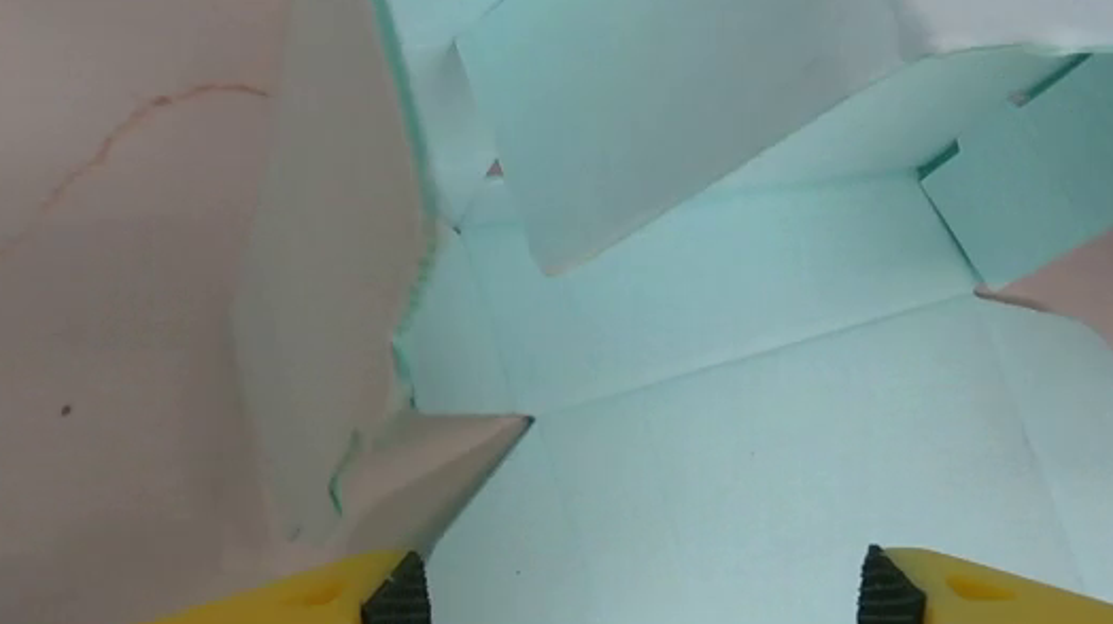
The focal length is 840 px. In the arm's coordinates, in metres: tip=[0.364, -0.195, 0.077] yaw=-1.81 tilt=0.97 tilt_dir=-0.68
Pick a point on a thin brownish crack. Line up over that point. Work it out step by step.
Thin brownish crack: pixel (147, 111)
Going straight down, the gripper lands at: (458, 605)
Gap right in the image ~ -0.062 m
Gap up in the image ~ 0.077 m
Image right, in the arm's axes = (cos(yaw), sin(yaw)) = (cos(-1.81), sin(-1.81)) = (-0.237, -0.972)
Image up, in the arm's axes = (-sin(yaw), cos(yaw)) = (0.972, -0.237)
Move = gap right * image right + gap up * image up = -0.062 * (-0.237, -0.972) + 0.077 * (0.972, -0.237) = (0.090, 0.042) m
Goal = tip + move = (0.364, -0.195) + (0.090, 0.042) = (0.454, -0.153) m
Length of the move = sqrt(0.090**2 + 0.042**2) = 0.099 m
Lined up to begin with (within 0.02 m)? 0.099 >= 0.02, so no
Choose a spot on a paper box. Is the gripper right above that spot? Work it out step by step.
Paper box: pixel (685, 90)
Going straight down, the gripper lands at: (458, 605)
Gap right in the image ~ -0.009 m, after correcting for the viewing angle (in raw pixels, the point is right of the landing spot)
Gap up in the image ~ 0.049 m
Image right, in the arm's axes = (cos(yaw), sin(yaw)) = (cos(-1.81), sin(-1.81)) = (-0.237, -0.972)
Image up, in the arm's axes = (-sin(yaw), cos(yaw)) = (0.972, -0.237)
Move = gap right * image right + gap up * image up = -0.009 * (-0.237, -0.972) + 0.049 * (0.972, -0.237) = (0.050, -0.003) m
Goal = tip + move = (0.364, -0.195) + (0.050, -0.003) = (0.414, -0.198) m
Length of the move = sqrt(0.050**2 + (-0.003)**2) = 0.050 m
Lined up (within 0.02 m)? 0.050 >= 0.02, so no
